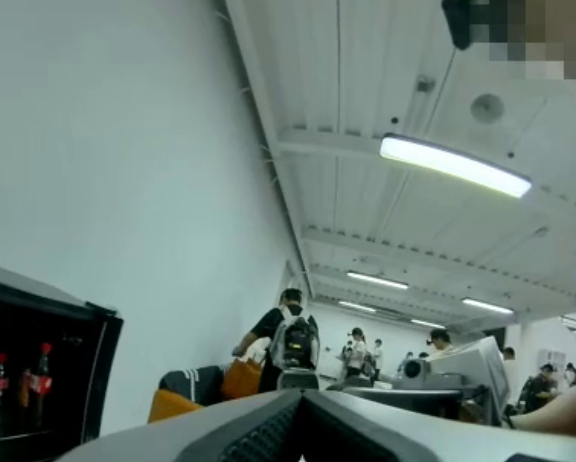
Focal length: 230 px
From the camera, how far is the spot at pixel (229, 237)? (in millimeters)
I'd say 1963 millimeters.
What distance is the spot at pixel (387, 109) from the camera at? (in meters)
Depth: 1.649 meters.
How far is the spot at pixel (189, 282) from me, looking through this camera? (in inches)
About 59.3 inches.
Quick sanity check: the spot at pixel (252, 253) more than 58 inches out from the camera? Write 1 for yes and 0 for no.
1
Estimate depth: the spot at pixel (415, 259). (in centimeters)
Somewhere near 312.0 centimeters.
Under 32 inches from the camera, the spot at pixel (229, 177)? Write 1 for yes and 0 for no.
0
